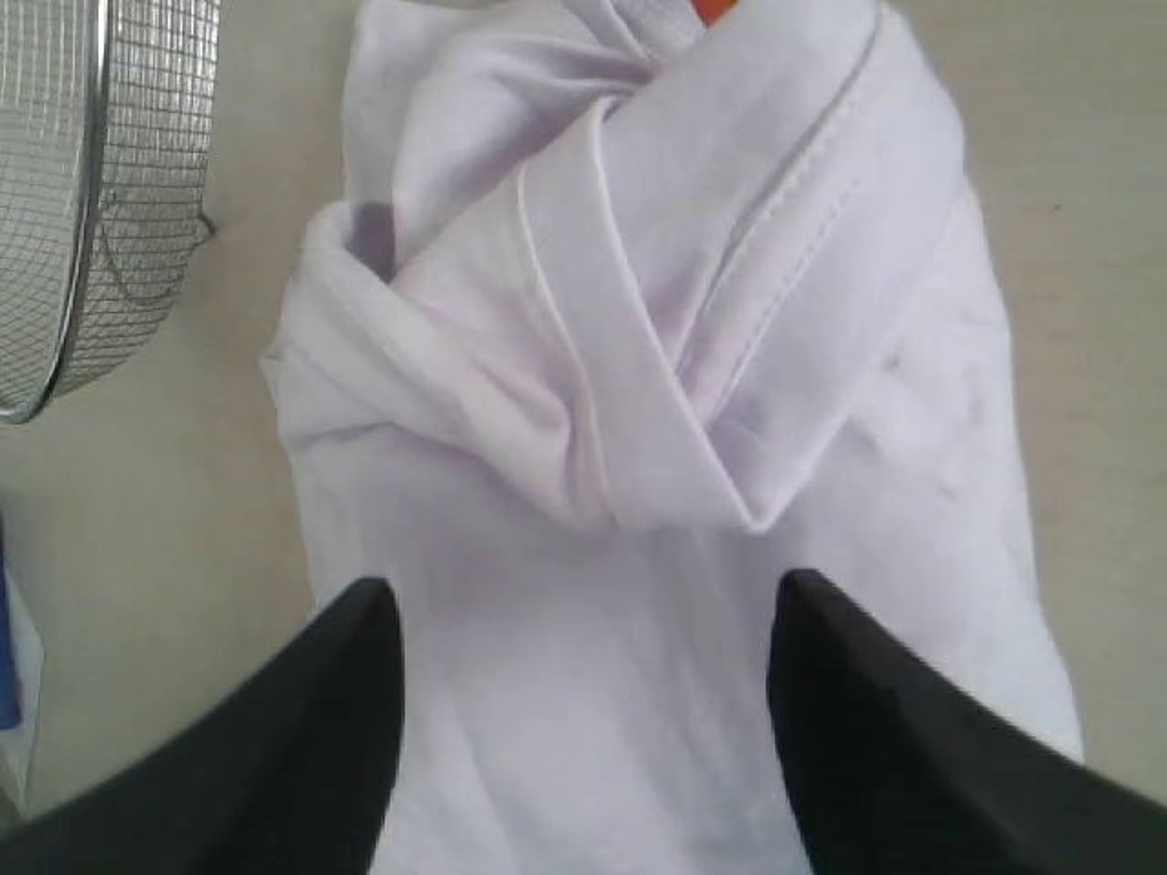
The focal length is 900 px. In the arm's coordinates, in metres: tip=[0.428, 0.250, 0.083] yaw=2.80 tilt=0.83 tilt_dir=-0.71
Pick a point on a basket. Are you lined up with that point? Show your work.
Basket: at (106, 81)
Where the gripper would land if lowered straight down: (877, 541)
Error right in the image ~ -0.235 m
Error up in the image ~ 0.116 m
Image right, in the arm's axes = (cos(yaw), sin(yaw)) = (cos(2.80), sin(2.80)) = (-0.942, 0.335)
Image up, in the arm's axes = (-sin(yaw), cos(yaw)) = (-0.335, -0.942)
Move = error right * image right + error up * image up = -0.235 * (-0.942, 0.335) + 0.116 * (-0.335, -0.942) = (0.183, -0.188) m
Goal = tip + move = (0.428, 0.250) + (0.183, -0.188) = (0.611, 0.062) m
Distance to move = sqrt(0.183**2 + (-0.188)**2) = 0.262 m
Lined up (within 0.02 m)? 0.262 >= 0.02, so no
